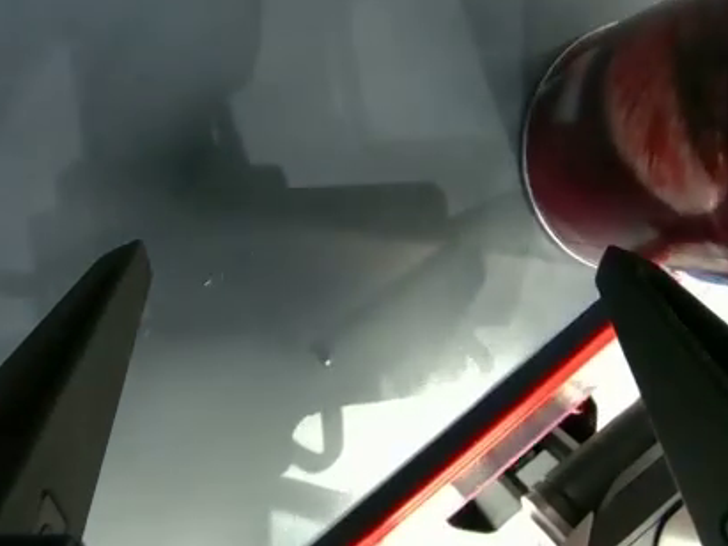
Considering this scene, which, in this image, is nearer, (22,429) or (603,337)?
(22,429)

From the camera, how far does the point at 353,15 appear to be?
0.154 m

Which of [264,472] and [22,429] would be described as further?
[264,472]

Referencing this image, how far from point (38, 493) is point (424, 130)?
0.125 meters

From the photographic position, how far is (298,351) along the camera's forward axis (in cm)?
15.9

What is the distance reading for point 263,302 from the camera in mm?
156

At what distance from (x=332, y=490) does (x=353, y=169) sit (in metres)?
0.091

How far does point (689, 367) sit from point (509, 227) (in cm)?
7.9

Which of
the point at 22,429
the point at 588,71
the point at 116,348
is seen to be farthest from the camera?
the point at 588,71

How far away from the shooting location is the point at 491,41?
0.161 m

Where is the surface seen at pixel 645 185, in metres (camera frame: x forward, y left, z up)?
(0.124, -0.058, 0.018)

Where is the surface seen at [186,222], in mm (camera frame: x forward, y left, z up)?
(151, 47, 13)

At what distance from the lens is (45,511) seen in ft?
0.250

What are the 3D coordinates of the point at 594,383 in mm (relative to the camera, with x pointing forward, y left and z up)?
(178, -69, -34)

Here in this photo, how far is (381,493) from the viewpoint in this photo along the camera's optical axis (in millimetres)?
168

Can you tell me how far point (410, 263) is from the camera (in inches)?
6.43

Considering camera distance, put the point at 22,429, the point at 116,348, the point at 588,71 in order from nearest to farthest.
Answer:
1. the point at 22,429
2. the point at 116,348
3. the point at 588,71

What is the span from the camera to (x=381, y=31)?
6.15 inches

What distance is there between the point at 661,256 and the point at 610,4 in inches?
3.03

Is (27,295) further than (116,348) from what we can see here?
Yes

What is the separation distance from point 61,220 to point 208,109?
48 mm

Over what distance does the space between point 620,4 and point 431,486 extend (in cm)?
14.8

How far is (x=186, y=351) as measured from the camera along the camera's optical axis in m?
0.154
